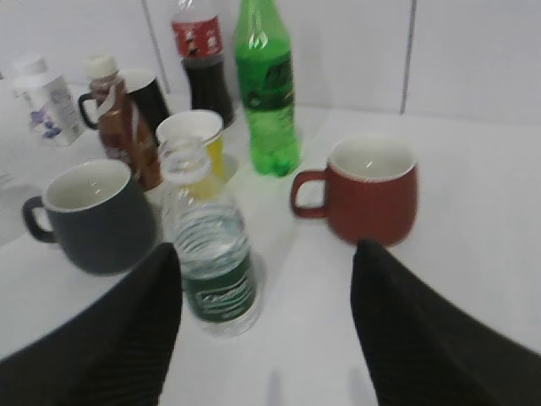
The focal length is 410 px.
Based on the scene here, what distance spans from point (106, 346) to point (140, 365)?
0.063 feet

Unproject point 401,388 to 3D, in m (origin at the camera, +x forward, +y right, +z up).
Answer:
(0.084, 0.026, -0.040)

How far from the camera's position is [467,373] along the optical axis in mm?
61

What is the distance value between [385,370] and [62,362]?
66 mm

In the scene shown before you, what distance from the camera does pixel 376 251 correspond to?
10.8 centimetres

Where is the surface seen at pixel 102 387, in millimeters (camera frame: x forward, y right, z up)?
(69, -28, -33)

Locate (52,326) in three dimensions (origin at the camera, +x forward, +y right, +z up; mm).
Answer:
(368, -193, -123)

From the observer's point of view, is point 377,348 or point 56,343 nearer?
point 56,343

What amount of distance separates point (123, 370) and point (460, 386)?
58 millimetres

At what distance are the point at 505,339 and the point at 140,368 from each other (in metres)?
0.071

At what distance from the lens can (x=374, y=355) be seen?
0.335 feet

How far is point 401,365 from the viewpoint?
0.083m

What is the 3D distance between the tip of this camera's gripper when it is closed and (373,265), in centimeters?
3.3

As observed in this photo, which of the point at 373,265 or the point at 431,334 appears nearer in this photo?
the point at 431,334

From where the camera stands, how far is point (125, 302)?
0.087 meters

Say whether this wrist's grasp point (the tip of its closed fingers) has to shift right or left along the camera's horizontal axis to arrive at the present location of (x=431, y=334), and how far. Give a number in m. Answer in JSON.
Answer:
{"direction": "right", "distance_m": 0.029}

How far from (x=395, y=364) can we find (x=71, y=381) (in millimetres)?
61

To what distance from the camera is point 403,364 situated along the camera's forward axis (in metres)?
0.081

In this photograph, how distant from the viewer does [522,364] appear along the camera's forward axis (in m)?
0.063

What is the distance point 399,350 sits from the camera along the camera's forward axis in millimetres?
84

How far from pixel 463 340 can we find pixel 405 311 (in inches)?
0.49

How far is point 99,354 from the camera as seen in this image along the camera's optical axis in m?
0.069

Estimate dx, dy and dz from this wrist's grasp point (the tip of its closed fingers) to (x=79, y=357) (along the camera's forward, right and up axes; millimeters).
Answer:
(-53, -30, -2)

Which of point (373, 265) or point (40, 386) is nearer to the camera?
point (40, 386)
